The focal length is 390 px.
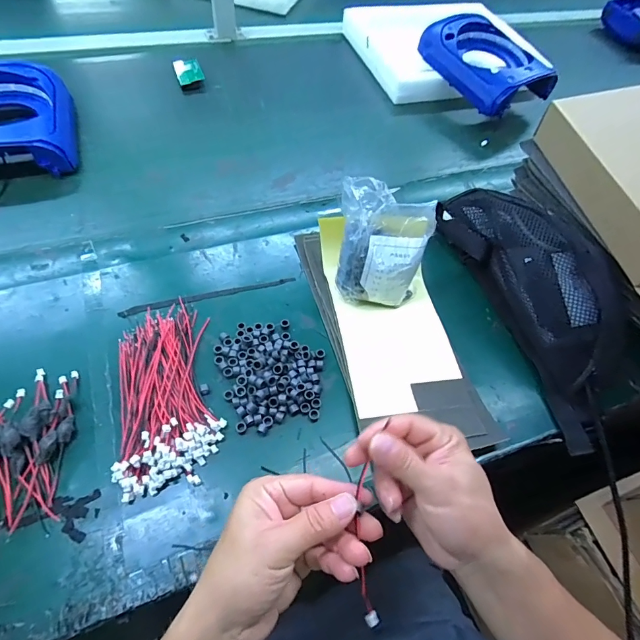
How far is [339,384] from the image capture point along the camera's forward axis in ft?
1.340

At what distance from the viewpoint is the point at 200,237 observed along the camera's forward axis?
504 millimetres

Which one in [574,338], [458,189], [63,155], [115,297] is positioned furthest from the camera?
[458,189]

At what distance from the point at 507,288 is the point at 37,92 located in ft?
2.344

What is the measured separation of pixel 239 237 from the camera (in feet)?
1.680

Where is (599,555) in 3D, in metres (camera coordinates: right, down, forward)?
(0.360, 0.303, 0.506)

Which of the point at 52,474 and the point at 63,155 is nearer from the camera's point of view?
the point at 52,474

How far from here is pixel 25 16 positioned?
2.715 feet

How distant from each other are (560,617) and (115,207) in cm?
61.3

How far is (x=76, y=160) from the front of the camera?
0.547m

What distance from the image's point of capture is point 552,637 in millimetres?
260

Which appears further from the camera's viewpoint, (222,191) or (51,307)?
(222,191)

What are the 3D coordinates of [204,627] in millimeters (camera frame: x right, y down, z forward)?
(-67, 178, 227)

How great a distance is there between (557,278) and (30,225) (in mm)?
624

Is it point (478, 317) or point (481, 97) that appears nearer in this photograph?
point (478, 317)

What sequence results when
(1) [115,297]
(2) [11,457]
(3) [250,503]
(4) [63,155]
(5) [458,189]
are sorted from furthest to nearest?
(5) [458,189] → (4) [63,155] → (1) [115,297] → (2) [11,457] → (3) [250,503]

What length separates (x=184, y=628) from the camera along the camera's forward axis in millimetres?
230

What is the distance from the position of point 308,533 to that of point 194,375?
0.711 feet

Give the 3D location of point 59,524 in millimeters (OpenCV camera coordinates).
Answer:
(-212, 166, 319)

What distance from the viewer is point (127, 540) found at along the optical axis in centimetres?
31.9

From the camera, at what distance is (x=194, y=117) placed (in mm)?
655

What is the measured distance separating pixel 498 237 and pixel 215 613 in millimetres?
459

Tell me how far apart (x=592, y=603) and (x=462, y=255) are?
0.484 metres
